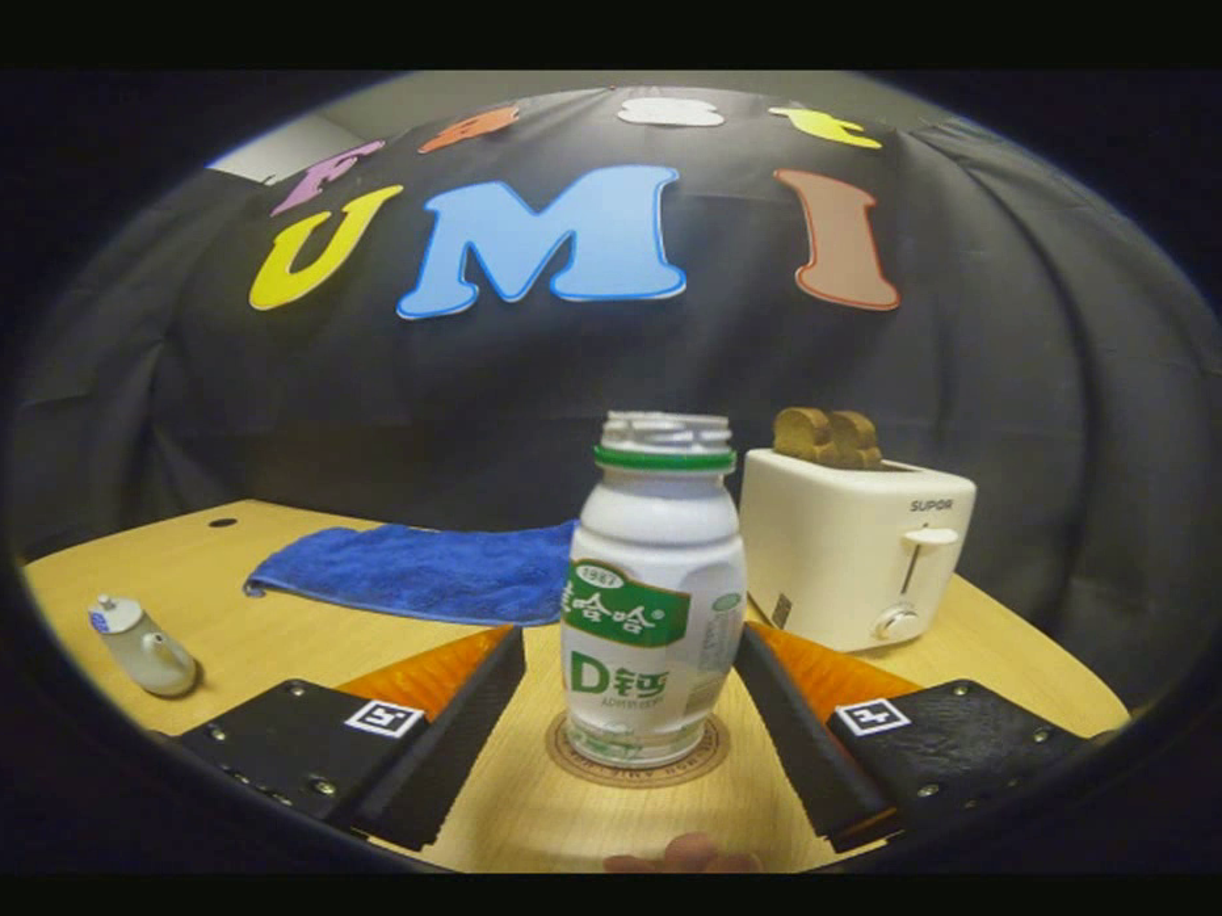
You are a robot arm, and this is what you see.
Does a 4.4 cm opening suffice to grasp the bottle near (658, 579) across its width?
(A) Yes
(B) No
B

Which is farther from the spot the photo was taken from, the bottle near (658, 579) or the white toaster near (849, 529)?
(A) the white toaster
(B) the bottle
A

